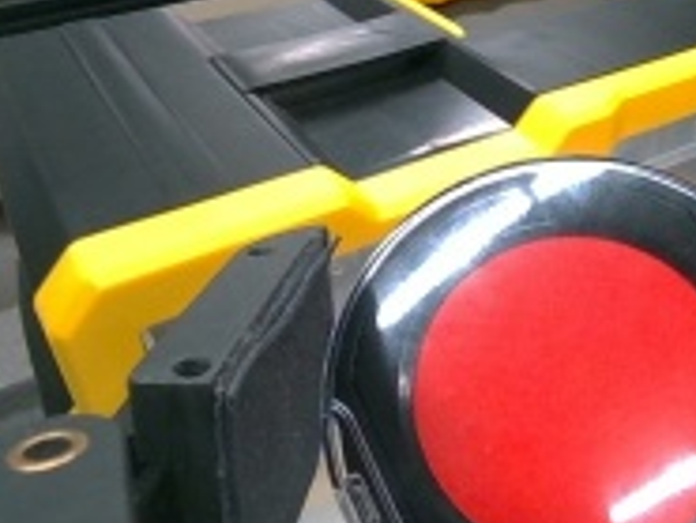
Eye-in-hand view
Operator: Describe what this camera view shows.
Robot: A glossy round object with a black rim and a red center fills the lower right, next to a dark gripper finger with a padded face. Behind them is a black plastic object with bright yellow edges and a recessed area in its top. The photo is a bit blurry, and light reflects off the shiny surfaces.
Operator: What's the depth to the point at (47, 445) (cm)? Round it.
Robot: About 7 centimetres
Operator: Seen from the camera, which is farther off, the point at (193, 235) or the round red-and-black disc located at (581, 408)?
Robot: The point at (193, 235)
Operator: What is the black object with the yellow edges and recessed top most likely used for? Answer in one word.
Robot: Storage
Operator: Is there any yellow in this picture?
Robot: Yes, there are bright yellow edges on the black object.
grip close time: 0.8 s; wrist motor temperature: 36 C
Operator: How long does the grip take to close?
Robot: The grip takes 0.8 s to close.
